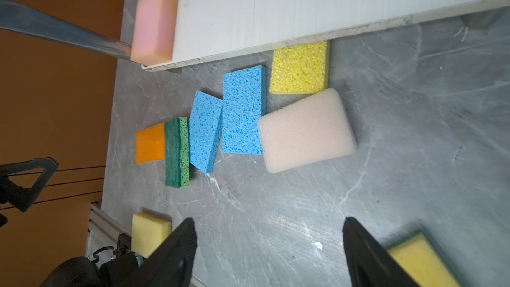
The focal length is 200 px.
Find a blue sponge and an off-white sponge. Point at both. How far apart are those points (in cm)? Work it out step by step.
Blue sponge: at (243, 83), depth: about 30.5 cm
Off-white sponge: at (306, 132), depth: about 23.3 cm
Difference in the image plane: about 10.4 cm
Depth difference = 30.5 - 23.3 = 7.2 cm
Straight-line distance = sqrt(difference in the image plane^2 + depth difference^2) = sqrt(10.4^2 + 7.2^2) = 12.6 cm
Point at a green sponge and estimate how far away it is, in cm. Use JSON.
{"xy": [176, 126], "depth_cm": 35.6}
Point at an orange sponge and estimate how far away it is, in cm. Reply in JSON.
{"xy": [150, 137], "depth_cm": 42.5}
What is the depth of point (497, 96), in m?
0.171
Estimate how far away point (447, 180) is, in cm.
18.3
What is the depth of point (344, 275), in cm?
22.1
